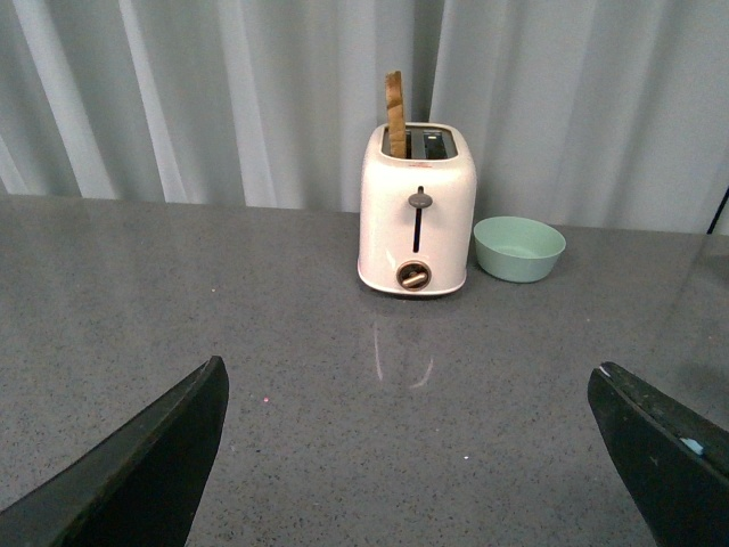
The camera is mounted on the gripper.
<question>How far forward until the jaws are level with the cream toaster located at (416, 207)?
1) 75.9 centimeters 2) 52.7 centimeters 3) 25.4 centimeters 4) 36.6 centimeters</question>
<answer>4)</answer>
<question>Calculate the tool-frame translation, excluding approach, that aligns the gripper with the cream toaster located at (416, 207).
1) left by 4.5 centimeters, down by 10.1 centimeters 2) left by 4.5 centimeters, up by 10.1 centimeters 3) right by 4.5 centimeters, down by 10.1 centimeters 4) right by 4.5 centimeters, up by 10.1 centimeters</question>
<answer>3)</answer>
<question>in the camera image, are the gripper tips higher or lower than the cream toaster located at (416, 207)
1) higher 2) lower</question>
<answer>2)</answer>
